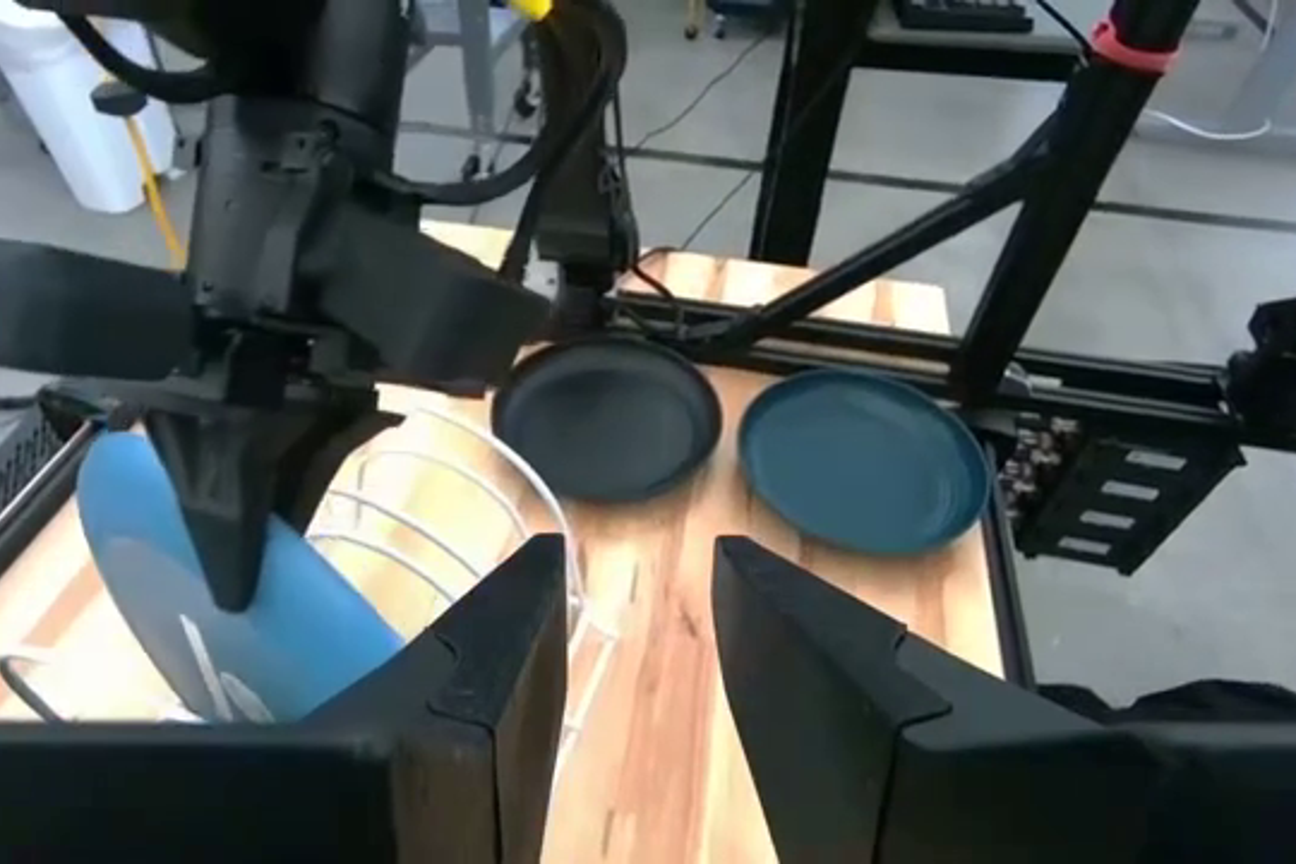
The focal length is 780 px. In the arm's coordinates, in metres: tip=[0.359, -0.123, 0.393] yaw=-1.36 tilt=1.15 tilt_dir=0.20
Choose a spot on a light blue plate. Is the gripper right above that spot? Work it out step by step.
Light blue plate: pixel (250, 663)
Spot straight below the gripper: below the image
Gap right in the image: about -0.115 m
Gap up in the image: about 0.069 m
Image right, in the arm's axes = (cos(yaw), sin(yaw)) = (cos(-1.36), sin(-1.36)) = (0.209, -0.978)
Image up, in the arm's axes = (-sin(yaw), cos(yaw)) = (0.978, 0.209)
Move = gap right * image right + gap up * image up = -0.115 * (0.209, -0.978) + 0.069 * (0.978, 0.209) = (0.043, 0.127) m
Target = tip + move = (0.359, -0.123) + (0.043, 0.127) = (0.402, 0.004) m
Length of the move = sqrt(0.043^2 + 0.127^2) = 0.134 m
Lined up (within 0.02 m)? 0.134 >= 0.02, so no
